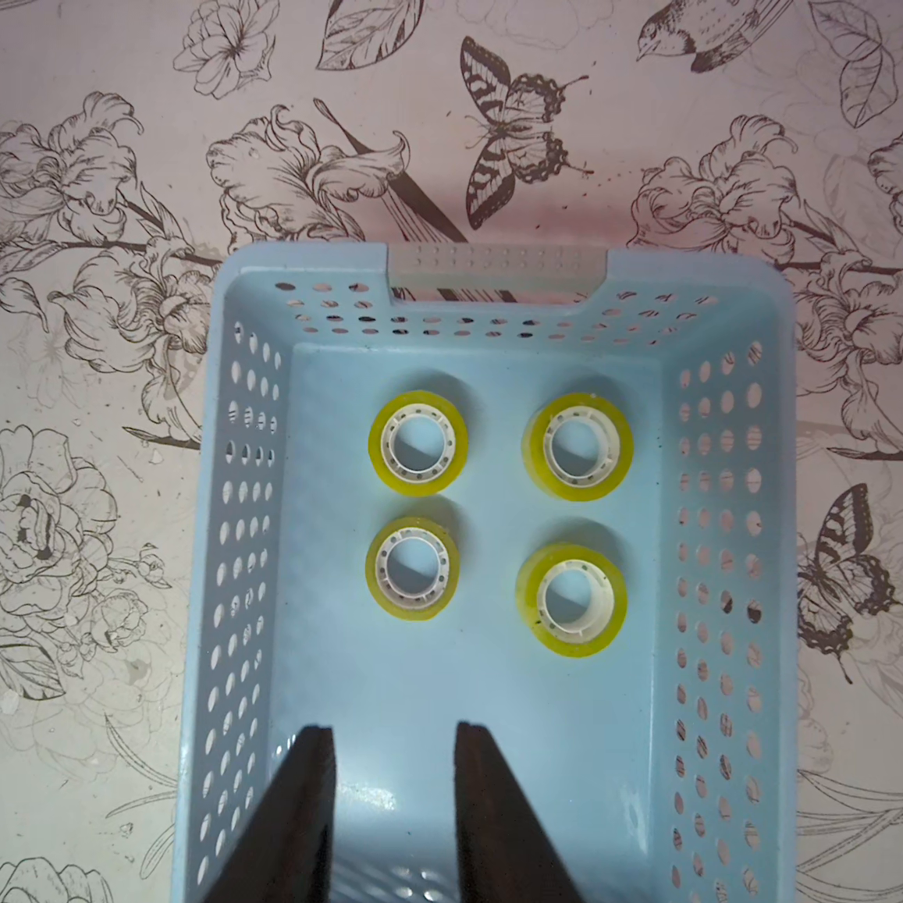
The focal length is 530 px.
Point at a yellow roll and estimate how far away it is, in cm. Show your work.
Pixel: (585, 635)
Edge pixels: (527, 560), (615, 636)
Span in pixels = sqrt((615 - 527)**2 + (636 - 560)**2) = 116 px
Real span ~ 5.2 cm
Distance from the camera = focal length * real span / span in pixels = 530 * 5.2 / 116 = 23.8 cm
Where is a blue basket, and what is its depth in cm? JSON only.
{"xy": [648, 736], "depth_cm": 26.0}
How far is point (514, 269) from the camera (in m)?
0.191
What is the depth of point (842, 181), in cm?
26.8
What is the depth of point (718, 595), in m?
0.216
